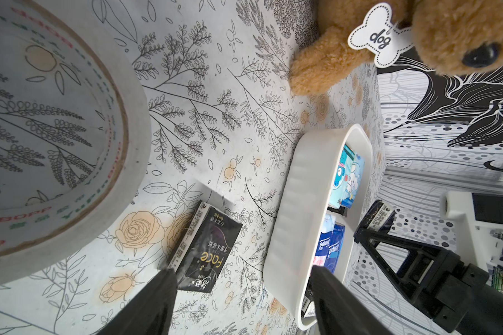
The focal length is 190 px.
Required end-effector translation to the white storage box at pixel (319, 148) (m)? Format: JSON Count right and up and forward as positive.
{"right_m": 0.096, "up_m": 0.005, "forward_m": 0.152}
